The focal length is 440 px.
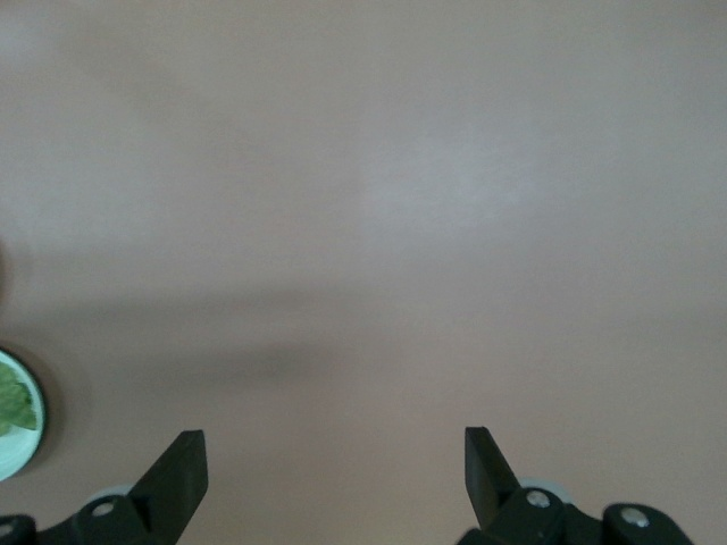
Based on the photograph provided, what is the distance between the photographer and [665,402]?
58.3 centimetres

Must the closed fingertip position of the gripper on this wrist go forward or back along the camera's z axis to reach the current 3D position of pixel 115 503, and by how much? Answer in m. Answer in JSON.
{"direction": "back", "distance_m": 0.058}

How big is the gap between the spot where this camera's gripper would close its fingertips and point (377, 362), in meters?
0.420

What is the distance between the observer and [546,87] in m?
0.543

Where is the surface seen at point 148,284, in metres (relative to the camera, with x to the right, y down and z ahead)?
(-0.285, 0.013, 0.571)

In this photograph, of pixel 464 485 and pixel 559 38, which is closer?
pixel 559 38

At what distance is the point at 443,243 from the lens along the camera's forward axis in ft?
1.847

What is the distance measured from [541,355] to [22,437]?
0.697 meters

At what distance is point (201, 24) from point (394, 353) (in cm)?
47.9

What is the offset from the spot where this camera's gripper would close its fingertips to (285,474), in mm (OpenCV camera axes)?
(-99, 213, 433)

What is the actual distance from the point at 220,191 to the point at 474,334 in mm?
375

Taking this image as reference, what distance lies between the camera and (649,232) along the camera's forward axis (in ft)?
1.839

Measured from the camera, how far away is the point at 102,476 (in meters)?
0.600

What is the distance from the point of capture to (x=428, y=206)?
0.558 metres

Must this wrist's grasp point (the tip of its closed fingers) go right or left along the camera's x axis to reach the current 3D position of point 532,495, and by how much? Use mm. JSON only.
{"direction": "right", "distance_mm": 51}

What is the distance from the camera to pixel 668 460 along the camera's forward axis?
59.1cm

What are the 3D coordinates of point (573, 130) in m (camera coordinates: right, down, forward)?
(0.259, -0.181, 0.548)

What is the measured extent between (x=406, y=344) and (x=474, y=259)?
0.141 metres

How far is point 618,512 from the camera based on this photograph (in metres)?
0.098

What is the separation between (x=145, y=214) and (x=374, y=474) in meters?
0.458

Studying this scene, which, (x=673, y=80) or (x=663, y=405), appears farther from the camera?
(x=663, y=405)

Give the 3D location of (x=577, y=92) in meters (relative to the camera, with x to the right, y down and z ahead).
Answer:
(0.263, -0.227, 0.543)

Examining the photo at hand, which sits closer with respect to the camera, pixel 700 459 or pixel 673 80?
pixel 673 80

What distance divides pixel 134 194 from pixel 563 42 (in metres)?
0.571

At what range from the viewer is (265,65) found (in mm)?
542
